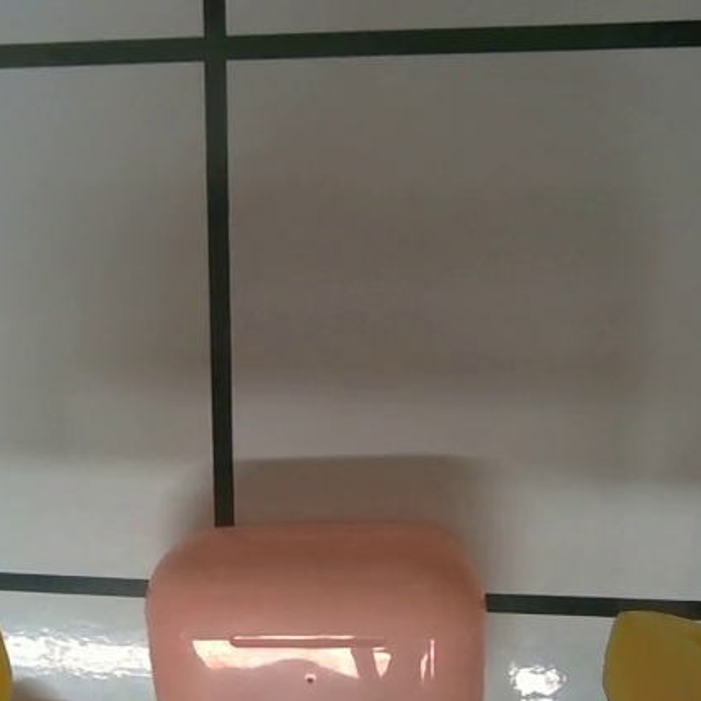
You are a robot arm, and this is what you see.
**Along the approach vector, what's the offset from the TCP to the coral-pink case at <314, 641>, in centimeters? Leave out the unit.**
1.2

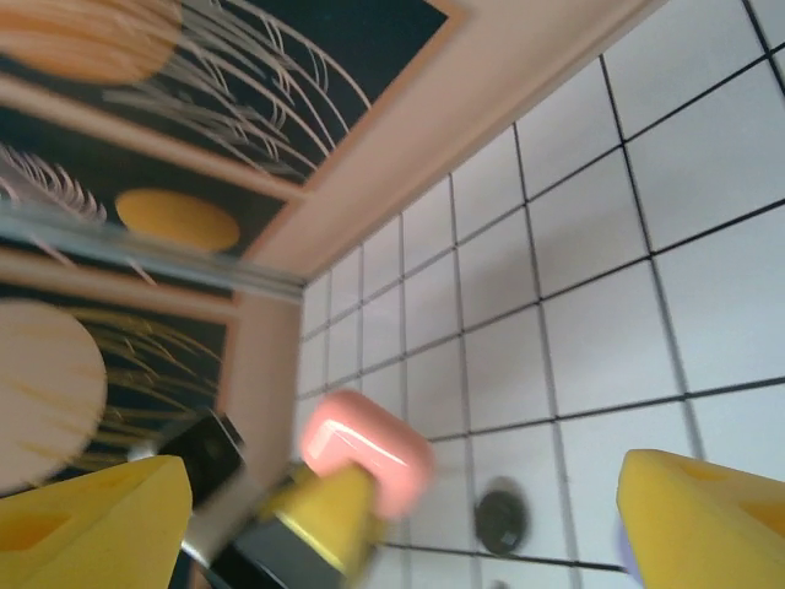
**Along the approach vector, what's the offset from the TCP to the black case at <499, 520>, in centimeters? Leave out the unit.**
19.4

